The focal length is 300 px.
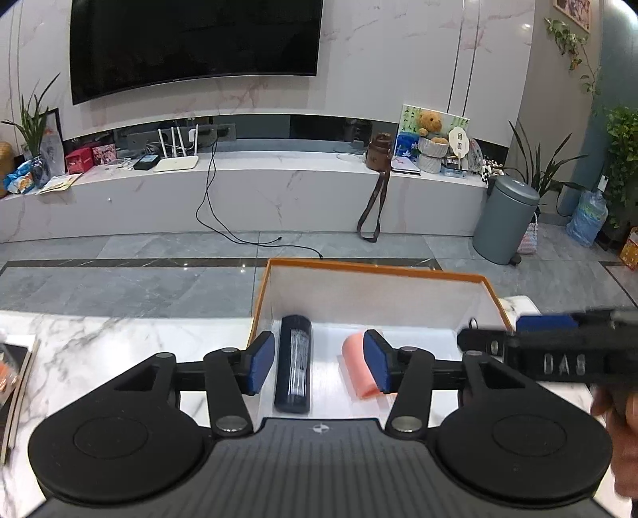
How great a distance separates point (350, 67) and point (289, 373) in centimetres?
129.0

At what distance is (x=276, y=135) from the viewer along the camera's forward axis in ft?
4.398

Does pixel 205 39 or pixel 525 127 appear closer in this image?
pixel 205 39

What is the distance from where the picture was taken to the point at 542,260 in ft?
4.475

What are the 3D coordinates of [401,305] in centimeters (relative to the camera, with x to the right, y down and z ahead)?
(11.0, 5.3, 39.0)

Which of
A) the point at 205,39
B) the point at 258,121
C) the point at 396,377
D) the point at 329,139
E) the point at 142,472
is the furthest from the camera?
the point at 329,139

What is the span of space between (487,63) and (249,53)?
3.793 feet

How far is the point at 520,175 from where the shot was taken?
4.517 ft

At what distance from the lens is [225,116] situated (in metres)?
1.216

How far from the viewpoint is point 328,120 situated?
1.313 meters

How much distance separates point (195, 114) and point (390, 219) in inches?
41.24

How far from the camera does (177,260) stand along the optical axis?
1.114 metres

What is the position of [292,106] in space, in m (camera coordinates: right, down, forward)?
(-0.128, -0.731, 1.211)

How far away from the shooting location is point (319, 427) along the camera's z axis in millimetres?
61

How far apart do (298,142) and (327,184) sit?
0.345 metres

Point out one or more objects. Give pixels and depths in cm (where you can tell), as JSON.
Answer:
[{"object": "orange-rimmed white box", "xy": [361, 268], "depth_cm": 35.4}, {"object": "dark blue can", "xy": [294, 369], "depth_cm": 32.4}, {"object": "pink bottle", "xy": [358, 369]}, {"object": "grey bin", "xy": [505, 219], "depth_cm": 116.4}]

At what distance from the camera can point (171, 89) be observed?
1062 millimetres

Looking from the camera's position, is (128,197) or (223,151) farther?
(223,151)
